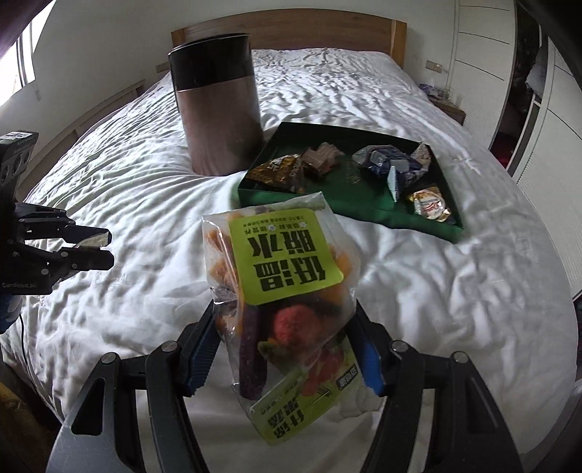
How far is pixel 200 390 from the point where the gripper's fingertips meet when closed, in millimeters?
108

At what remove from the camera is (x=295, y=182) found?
11.16 inches

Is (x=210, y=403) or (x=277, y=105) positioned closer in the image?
(x=210, y=403)

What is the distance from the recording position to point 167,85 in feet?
3.178

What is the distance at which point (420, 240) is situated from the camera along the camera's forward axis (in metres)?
0.234

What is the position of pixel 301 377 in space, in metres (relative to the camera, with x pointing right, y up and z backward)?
(0.008, -0.057, -0.083)

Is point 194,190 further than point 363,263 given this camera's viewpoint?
Yes

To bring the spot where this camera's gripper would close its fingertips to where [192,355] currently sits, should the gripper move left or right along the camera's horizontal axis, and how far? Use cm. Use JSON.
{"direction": "left", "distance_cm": 3.5}

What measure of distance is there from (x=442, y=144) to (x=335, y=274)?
0.519 m

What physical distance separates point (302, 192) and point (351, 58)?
4.373 ft

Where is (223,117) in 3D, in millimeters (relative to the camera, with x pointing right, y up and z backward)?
(-90, 190, -292)

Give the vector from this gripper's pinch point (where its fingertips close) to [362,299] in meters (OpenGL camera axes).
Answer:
(0.072, -0.015, -0.064)

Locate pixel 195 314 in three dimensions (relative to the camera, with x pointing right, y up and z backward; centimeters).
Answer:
(-8.0, -6.4, -18.5)

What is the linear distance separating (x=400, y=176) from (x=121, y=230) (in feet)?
1.338

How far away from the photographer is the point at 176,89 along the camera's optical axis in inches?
10.40

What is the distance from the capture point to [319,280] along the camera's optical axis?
8.8 centimetres

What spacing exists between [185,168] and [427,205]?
409mm

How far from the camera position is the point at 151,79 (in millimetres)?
1436

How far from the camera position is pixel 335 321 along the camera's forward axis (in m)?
0.090

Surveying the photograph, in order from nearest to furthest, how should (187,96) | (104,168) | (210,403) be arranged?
(210,403)
(187,96)
(104,168)

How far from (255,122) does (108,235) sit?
0.286m

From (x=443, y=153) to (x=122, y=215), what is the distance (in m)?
0.618

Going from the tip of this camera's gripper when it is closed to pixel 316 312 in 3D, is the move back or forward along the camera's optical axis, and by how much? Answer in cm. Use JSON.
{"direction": "back", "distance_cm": 4.3}

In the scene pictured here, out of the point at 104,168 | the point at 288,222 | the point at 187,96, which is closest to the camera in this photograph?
the point at 288,222

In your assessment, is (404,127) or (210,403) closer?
(210,403)

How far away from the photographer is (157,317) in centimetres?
18.4

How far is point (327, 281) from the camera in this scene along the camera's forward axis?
8.9cm
